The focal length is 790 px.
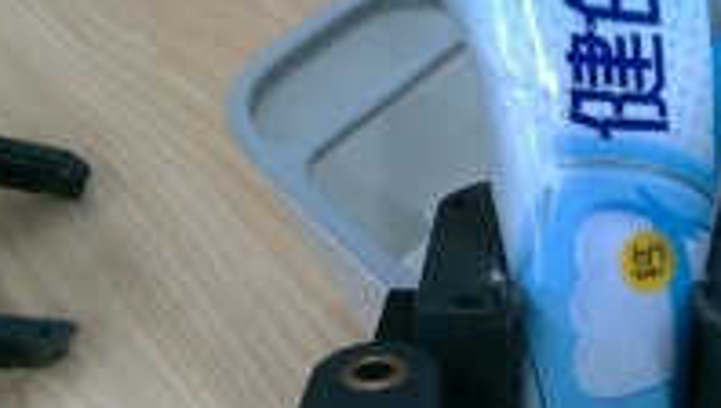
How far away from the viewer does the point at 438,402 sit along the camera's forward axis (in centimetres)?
6.8

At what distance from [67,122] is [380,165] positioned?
0.233 m

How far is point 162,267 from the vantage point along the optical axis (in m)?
0.342

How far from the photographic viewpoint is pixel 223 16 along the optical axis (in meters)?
0.422

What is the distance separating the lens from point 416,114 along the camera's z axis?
8.64 inches

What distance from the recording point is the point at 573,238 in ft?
0.259

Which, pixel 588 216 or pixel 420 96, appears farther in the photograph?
pixel 420 96

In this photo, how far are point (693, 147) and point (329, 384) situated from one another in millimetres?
44

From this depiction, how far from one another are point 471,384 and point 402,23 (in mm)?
178

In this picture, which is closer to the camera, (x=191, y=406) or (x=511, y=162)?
(x=511, y=162)

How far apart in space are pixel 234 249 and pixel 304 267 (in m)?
0.032

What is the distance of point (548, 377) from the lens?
8.0 cm

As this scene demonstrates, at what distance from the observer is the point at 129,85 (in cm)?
40.9

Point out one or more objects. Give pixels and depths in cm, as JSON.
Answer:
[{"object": "tube", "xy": [606, 114], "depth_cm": 7.9}]

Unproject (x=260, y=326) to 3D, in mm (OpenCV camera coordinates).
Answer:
(-36, 47, 313)

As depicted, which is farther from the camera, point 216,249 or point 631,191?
point 216,249

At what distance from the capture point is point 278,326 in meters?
0.311

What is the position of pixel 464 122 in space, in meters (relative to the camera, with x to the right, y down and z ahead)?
(0.030, -0.023, 0.223)
